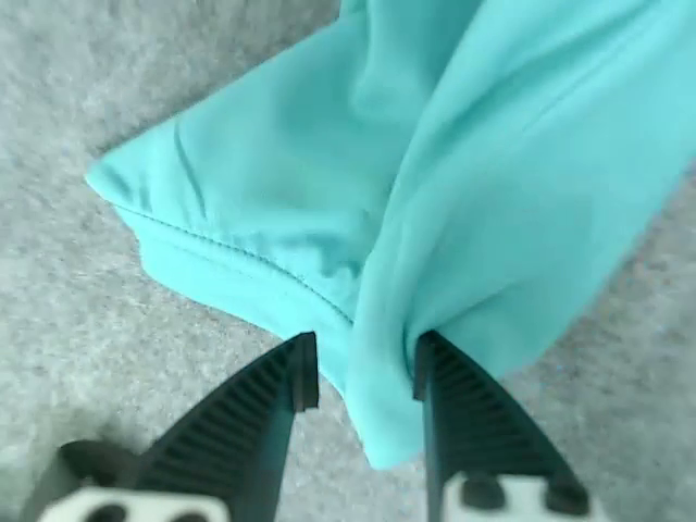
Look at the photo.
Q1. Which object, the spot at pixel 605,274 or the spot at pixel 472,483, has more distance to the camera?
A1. The spot at pixel 605,274 is further away.

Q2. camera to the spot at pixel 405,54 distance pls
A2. Maybe 15.0 cm.

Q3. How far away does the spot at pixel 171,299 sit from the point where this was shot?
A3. I'd estimate 20.2 cm.

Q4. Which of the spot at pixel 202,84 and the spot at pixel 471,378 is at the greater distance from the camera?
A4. The spot at pixel 202,84 is further.

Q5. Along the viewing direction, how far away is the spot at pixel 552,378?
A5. The camera is 19.0 cm from the spot at pixel 552,378.

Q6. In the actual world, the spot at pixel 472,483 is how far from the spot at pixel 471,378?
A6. Estimated: 3.7 cm.

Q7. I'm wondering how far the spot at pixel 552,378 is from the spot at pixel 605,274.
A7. Approximately 4.7 cm.

